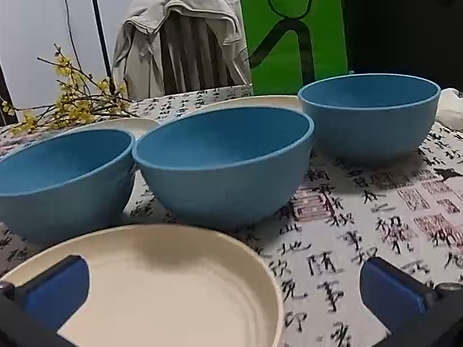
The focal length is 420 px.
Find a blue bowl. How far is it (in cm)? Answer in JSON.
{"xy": [226, 168], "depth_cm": 27.8}
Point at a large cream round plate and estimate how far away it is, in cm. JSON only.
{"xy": [176, 296], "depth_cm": 27.1}
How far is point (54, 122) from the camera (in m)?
0.780
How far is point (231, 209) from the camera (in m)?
0.303
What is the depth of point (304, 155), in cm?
31.0
